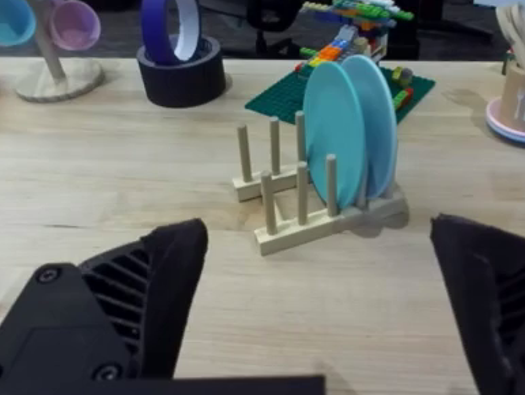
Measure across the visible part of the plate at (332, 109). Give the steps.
Physical size ~ 11.0 cm
Edge pixels: (331, 62), (339, 208)
Size in the image = sqrt((339 - 331)**2 + (208 - 62)**2) = 146 px
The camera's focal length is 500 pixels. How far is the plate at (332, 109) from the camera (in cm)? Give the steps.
Distance = focal length * physical size / size in the image = 500 * 11.0 / 146 = 37.7 cm
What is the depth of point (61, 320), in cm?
12.4
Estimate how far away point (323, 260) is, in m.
0.379
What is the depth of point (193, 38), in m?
0.573
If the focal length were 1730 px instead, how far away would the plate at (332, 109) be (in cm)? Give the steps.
Distance = focal length * physical size / size in the image = 1730 * 11.0 / 146 = 130.3 cm
